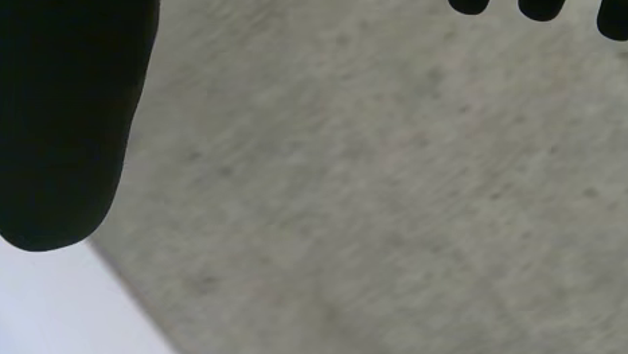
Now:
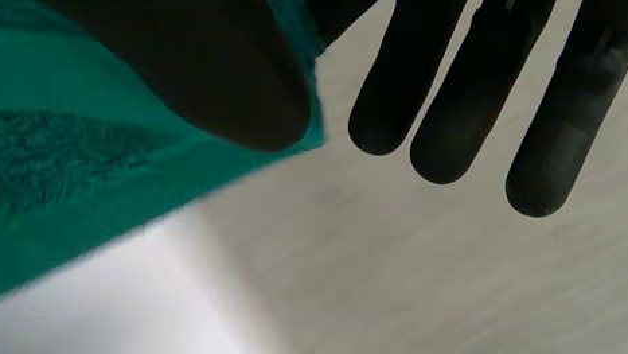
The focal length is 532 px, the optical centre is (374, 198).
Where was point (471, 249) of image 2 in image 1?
out of view
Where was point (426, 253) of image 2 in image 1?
out of view
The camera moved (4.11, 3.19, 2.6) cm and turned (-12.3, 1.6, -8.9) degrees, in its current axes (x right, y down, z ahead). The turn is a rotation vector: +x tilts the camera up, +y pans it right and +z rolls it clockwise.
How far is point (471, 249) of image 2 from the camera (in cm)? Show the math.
Match in image 1: out of view, so can't triangulate
Estimated depth ≈ 54.5 cm
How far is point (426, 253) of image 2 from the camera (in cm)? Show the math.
Match in image 1: out of view, so can't triangulate
Estimated depth ≈ 54.9 cm
